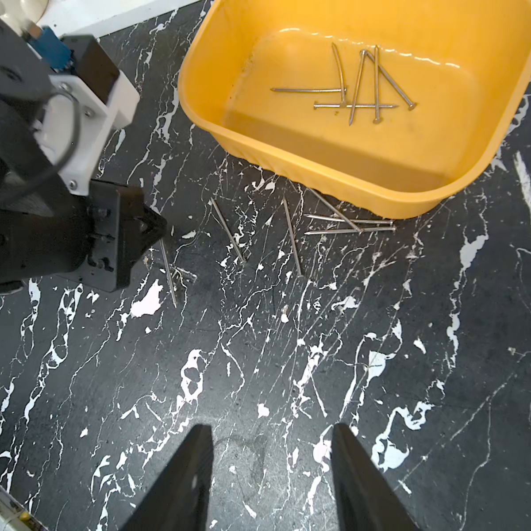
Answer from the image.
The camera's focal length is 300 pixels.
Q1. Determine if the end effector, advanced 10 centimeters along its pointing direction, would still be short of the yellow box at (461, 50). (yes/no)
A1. yes

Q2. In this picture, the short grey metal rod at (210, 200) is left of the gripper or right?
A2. left

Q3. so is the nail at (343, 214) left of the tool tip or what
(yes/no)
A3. no

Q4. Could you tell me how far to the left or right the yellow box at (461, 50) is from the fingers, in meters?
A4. right: 0.153

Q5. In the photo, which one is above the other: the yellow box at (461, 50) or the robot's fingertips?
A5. the yellow box at (461, 50)

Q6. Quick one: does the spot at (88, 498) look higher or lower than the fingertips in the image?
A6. lower

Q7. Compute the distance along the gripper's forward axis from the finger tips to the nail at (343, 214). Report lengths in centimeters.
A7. 19.2

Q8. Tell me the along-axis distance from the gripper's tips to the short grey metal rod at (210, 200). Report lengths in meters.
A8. 0.234

